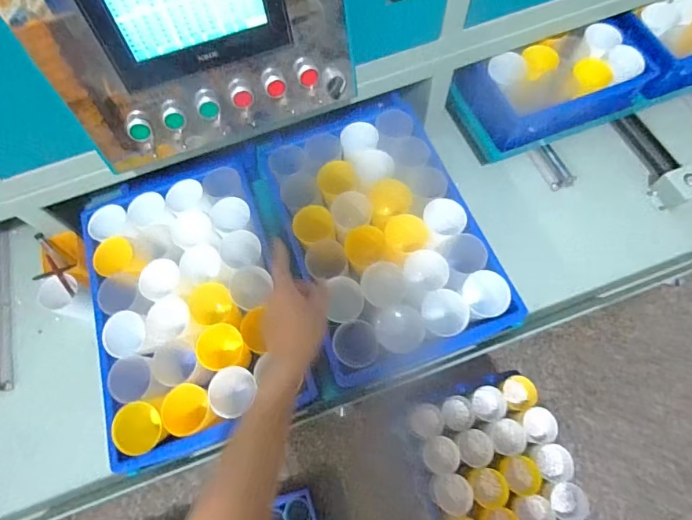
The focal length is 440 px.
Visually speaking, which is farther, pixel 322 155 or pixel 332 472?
pixel 332 472

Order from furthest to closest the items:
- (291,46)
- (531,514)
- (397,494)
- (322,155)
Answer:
(397,494), (531,514), (322,155), (291,46)

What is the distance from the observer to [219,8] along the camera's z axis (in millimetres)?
461

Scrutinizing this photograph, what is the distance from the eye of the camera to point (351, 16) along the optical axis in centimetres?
52.6

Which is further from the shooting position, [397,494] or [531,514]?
[397,494]

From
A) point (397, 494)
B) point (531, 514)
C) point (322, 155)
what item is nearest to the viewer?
point (322, 155)

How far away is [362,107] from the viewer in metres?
0.764

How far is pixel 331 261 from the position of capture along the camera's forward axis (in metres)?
0.651

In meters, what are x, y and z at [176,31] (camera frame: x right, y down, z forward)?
(-0.190, -0.255, 0.466)

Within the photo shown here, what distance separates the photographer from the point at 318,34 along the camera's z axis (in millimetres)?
527

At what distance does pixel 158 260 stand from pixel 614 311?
123.2cm

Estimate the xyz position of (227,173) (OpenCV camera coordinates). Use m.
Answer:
(-0.198, -0.145, 0.712)

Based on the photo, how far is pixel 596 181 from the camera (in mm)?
849

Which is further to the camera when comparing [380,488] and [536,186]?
[380,488]

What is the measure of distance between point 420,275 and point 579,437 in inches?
33.33

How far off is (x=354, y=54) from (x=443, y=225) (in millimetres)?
273

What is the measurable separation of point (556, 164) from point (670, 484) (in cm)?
88.5

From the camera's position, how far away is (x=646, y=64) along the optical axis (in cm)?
77.0

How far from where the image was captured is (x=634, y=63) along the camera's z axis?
763 mm

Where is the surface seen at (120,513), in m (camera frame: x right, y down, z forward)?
(-0.597, 0.662, 1.163)

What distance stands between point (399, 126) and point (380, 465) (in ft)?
2.971

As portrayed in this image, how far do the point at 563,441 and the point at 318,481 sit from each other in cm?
65.2

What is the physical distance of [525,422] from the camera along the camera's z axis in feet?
2.841
